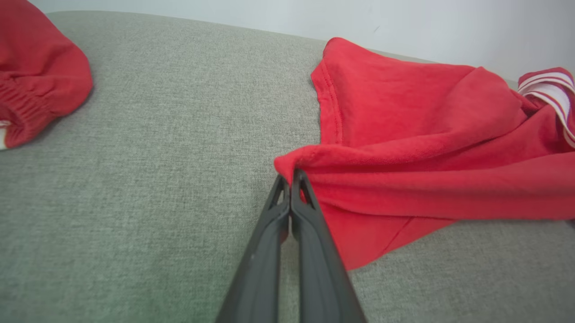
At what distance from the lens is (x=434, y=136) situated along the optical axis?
14.1 cm

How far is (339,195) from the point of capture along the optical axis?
12.8 centimetres

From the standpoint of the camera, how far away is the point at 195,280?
0.323 feet

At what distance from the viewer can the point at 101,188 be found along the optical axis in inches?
4.42

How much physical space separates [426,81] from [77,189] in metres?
0.27

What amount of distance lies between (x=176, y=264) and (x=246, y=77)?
15.4 cm

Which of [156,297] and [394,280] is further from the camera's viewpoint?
[394,280]

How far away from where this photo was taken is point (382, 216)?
0.436 ft

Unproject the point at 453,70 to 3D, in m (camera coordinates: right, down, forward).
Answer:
(0.163, -0.082, 0.207)

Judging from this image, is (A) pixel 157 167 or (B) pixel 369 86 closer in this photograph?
(A) pixel 157 167

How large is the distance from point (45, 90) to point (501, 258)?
30.0 centimetres

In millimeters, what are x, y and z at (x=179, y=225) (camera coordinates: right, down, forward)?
(-53, 36, 109)

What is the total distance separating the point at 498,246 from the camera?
0.14 meters

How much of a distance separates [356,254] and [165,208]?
10.4 cm

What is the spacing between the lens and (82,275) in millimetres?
90

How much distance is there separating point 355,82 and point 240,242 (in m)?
0.16

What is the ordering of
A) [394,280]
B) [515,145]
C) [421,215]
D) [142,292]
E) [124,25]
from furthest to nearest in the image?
[124,25]
[515,145]
[421,215]
[394,280]
[142,292]

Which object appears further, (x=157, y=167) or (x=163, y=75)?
(x=163, y=75)

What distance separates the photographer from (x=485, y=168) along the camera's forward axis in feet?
0.53

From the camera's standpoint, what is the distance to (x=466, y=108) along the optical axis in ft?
0.54

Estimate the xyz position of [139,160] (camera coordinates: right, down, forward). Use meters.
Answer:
(-0.084, 0.003, 0.126)

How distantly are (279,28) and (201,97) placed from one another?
14.52 inches

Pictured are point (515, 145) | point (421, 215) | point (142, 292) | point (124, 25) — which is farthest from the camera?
point (124, 25)
